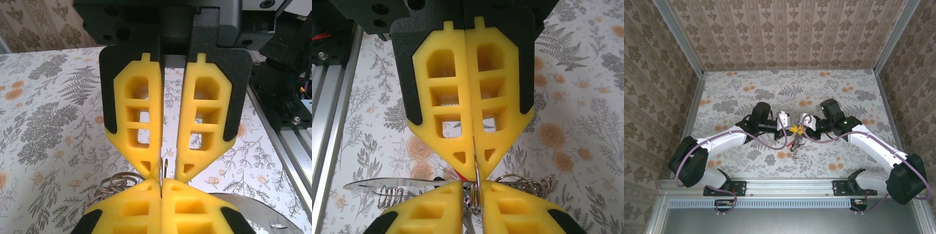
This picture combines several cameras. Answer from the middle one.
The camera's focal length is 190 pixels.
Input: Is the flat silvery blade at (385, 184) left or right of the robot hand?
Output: left
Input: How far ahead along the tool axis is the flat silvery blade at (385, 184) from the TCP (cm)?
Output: Still 11.3 cm.
